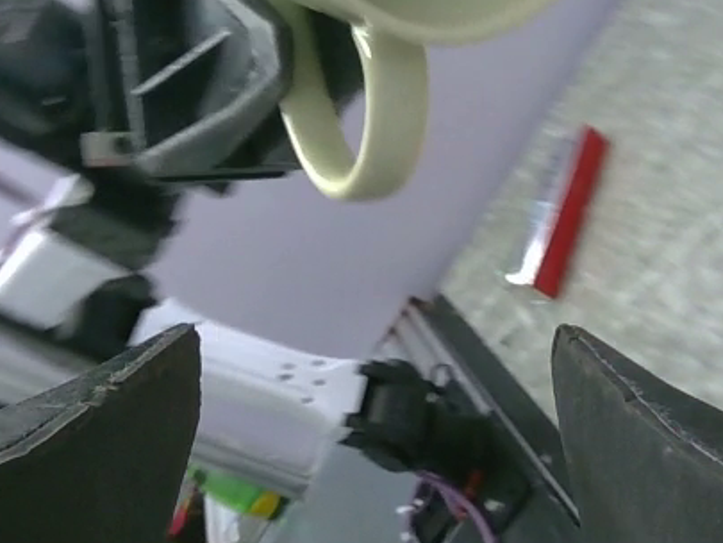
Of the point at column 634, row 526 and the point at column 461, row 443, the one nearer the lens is the point at column 634, row 526.
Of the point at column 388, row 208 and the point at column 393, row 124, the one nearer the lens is the point at column 393, row 124.
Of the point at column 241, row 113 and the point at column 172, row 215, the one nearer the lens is the point at column 241, row 113.
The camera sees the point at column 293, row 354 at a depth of 62 cm.
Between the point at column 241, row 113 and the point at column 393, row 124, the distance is 6 cm.
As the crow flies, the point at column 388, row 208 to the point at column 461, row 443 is 34 cm.
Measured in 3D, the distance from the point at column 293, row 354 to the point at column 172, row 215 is 27 cm.
